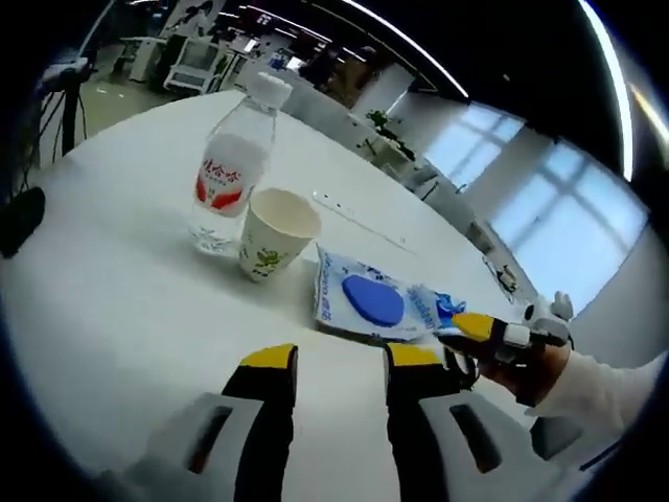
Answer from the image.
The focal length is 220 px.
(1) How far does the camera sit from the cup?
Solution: Roughly 177 mm
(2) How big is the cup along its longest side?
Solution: Roughly 92 mm
